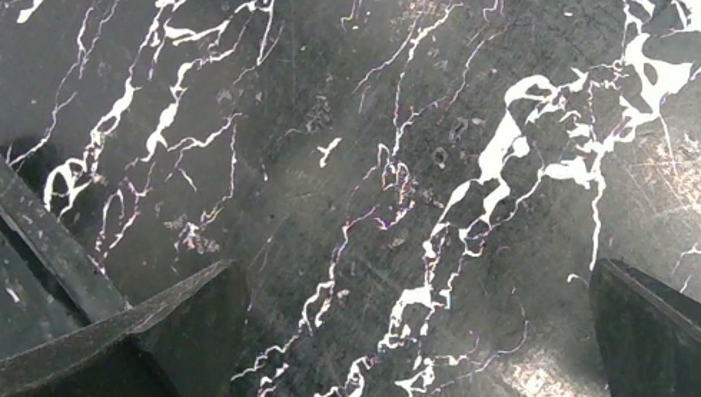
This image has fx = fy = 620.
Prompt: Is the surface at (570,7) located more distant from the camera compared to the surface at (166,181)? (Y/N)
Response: N

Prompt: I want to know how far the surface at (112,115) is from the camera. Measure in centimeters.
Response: It's roughly 36.5 cm from the lens.

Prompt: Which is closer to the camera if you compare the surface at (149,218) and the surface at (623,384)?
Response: Going with the surface at (623,384).

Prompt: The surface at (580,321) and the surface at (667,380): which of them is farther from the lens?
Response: The surface at (580,321) is further away.

